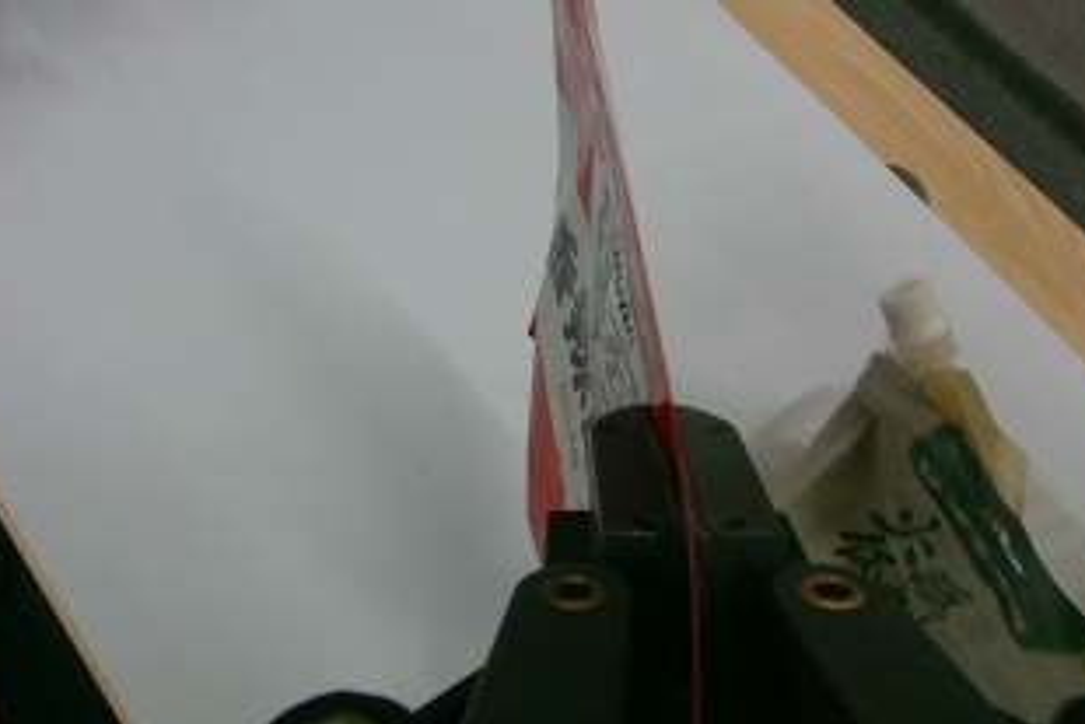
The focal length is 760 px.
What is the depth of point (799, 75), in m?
0.503
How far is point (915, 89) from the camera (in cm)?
50.6
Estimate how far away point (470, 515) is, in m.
0.370
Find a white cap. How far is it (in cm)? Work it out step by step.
Pixel: (918, 323)
Edges: (896, 285), (937, 367)
Apparent span = sqrt((937 - 896)**2 + (367 - 285)**2) = 92 px
Real span ~ 2.9 cm
Distance = focal length * real span / apparent span = 760 * 2.9 / 92 = 24.0 cm
